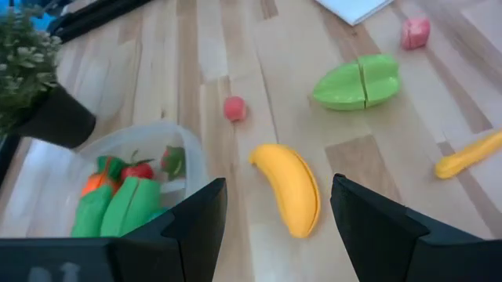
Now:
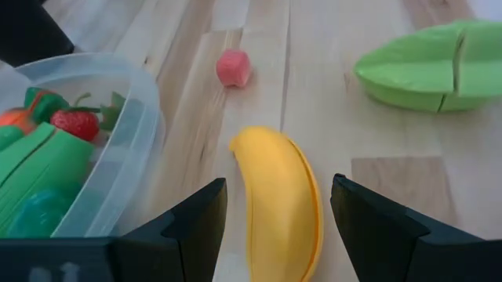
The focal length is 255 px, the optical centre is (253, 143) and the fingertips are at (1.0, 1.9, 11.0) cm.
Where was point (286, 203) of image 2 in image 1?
[297, 188]
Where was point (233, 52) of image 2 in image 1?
[233, 99]
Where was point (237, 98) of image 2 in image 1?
[242, 127]
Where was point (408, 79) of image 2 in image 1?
[343, 96]
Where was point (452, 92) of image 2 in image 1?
[366, 99]
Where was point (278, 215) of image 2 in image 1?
[293, 196]
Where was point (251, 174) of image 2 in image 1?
[272, 173]
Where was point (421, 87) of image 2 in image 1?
[350, 99]
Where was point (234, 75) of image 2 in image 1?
[237, 114]
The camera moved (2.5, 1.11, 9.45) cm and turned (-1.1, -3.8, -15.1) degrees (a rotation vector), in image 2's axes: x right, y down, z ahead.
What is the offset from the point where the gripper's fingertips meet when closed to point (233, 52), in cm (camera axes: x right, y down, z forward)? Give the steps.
Match in image 1: (233, 99)
Lens distortion: small
With the camera's turn undone = (233, 99) rotated by (1.1, 3.8, 15.1) degrees = (263, 93)
Parallax in y = 93 - 52 = 41 px
Pixels from centre = 93 - 143 = -50 px
Depth = (focal length * move down - pixels from centre * move ahead) / parallax = (255 * 1.11 - (-50) * 9.45) / 41 = (283.05 - (-472.5)) / 41 = 755.55 / 41 = 18.4 cm
Right of the camera = (x - centre x) * depth / focal length = (233 - 253) * 18.4 / 255 = -1.4 cm
Down from the camera = (y - centre y) * depth / focal length = (52 - 143) * 18.4 / 255 = -6.6 cm
From the fingertips = (right, down, depth) - fingertips = (-1.4, -6.6, 18.4) - (1.0, 1.9, 11.0) = (-2.4, -8.5, 7.4) cm
Between the fingers? no
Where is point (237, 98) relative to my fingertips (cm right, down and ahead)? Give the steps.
Match in image 1: (242, 127)
Lens distortion: small
With the camera's turn undone = (242, 127) rotated by (1.1, 3.8, 15.1) degrees = (264, 122)
Parallax in x = 264 - 237 = 27 px
Pixels from centre = 264 - 253 = 11 px
Depth = (focal length * move right - pixels from centre * move ahead) / parallax = (255 * 2.5 - 11 * 9.45) / 27 = (637.5 - 103.95) / 27 = 533.55 / 27 = 19.8 cm
Right of the camera = (x - centre x) * depth / focal length = (237 - 253) * 19.8 / 255 = -1.2 cm
Down from the camera = (y - centre y) * depth / focal length = (98 - 143) * 19.8 / 255 = -3.5 cm
From the fingertips = (right, down, depth) - fingertips = (-1.2, -3.5, 19.8) - (1.0, 1.9, 11.0) = (-2.2, -5.4, 8.8) cm
Between the fingers? no
